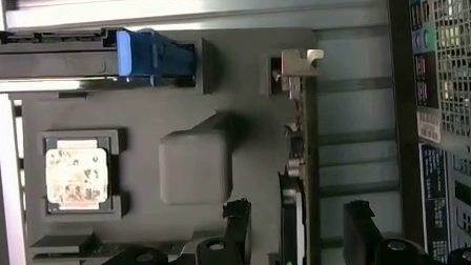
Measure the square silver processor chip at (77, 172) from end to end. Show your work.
Physical span: about 4.6 cm
Opposite edges: (77, 145), (77, 209)
Span in pixels = 209 - 145 = 64 px
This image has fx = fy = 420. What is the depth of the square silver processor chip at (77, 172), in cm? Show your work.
Distance = focal length * physical span / span in pixels = 420 * 4.6 / 64 = 30.2 cm
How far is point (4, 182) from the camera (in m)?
0.311
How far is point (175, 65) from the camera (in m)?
0.215
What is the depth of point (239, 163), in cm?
30.9
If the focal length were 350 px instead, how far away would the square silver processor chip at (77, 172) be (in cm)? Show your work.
Distance = focal length * physical span / span in pixels = 350 * 4.6 / 64 = 25.2 cm
